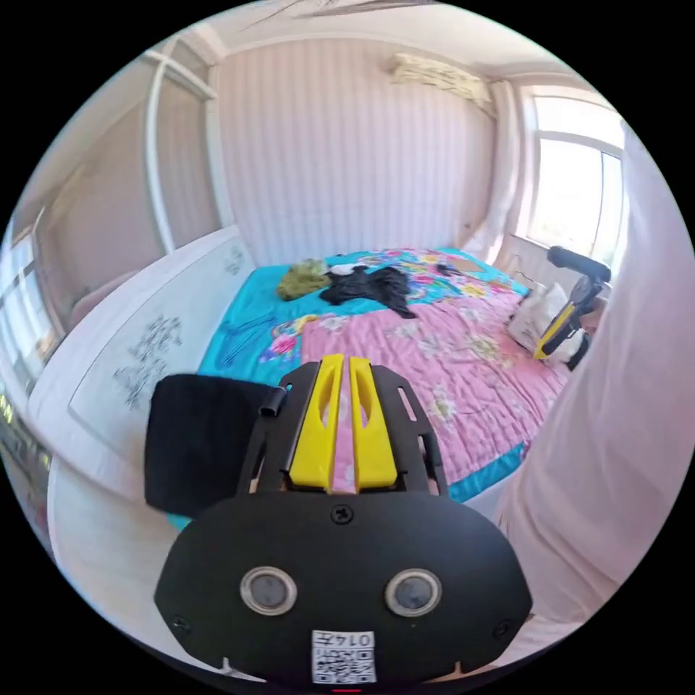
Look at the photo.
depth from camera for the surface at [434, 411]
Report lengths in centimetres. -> 66.7 cm.
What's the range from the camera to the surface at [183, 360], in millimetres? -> 761 mm.
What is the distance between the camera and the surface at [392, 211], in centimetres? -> 187.1 cm.
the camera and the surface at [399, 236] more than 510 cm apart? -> No.
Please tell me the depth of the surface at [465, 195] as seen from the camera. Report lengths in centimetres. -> 175.5 cm.
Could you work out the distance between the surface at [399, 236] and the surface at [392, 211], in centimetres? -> 31.5 cm.
